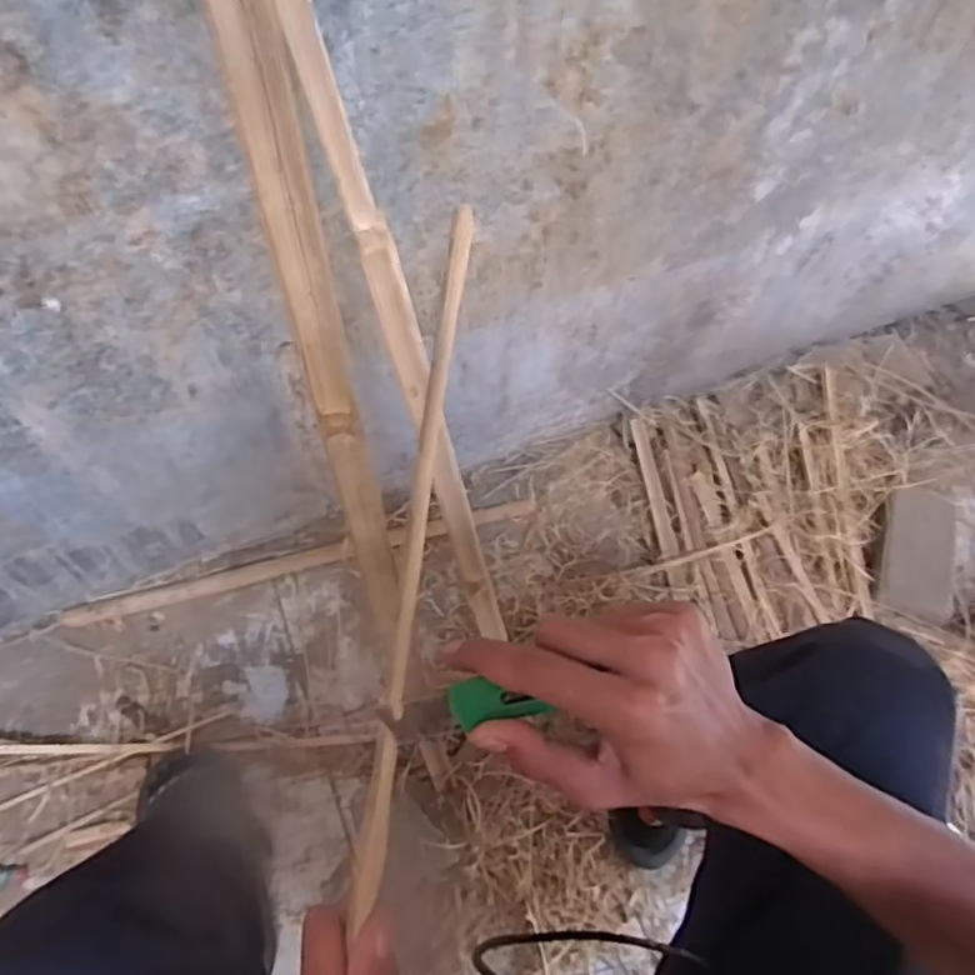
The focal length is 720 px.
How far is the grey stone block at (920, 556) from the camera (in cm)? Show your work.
Edge pixels: (918, 487), (914, 618)
True size ~ 18.7 cm
Size in the image = sqrt((918 - 914)**2 + (618 - 487)**2) = 131 px
Distance from the camera = focal length * true size / size in the image = 720 * 18.7 / 131 = 102.8 cm
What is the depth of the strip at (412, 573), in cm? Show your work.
Edge pixels: (470, 206), (358, 931)
True size ~ 31.6 cm
Size in the image = sqrt((470 - 358)**2 + (931 - 206)**2) = 734 px
Distance from the camera = focal length * true size / size in the image = 720 * 31.6 / 734 = 31.0 cm
